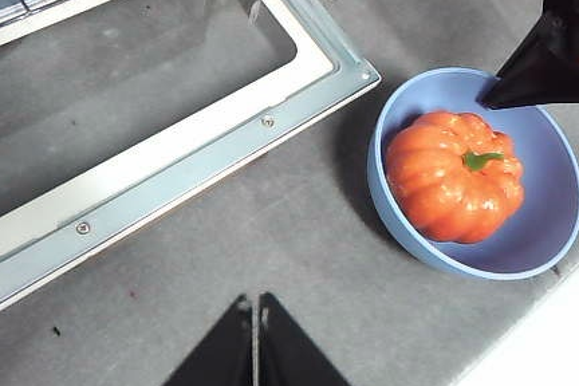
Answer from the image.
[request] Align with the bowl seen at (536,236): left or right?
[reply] right
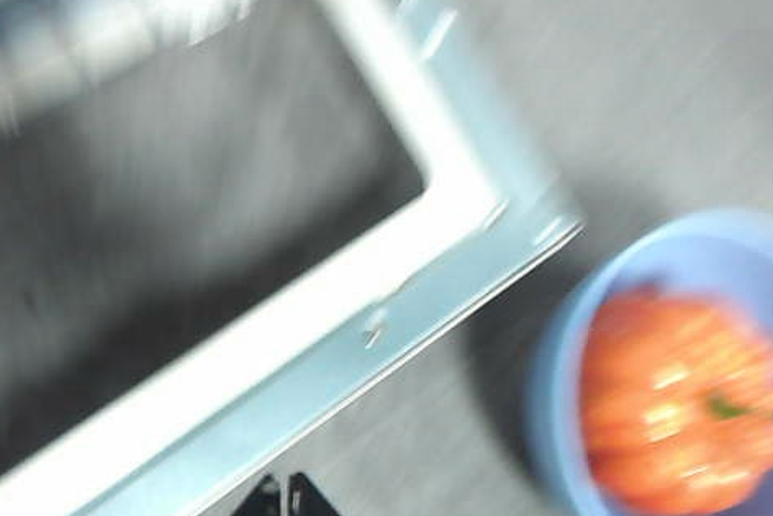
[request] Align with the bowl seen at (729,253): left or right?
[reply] right
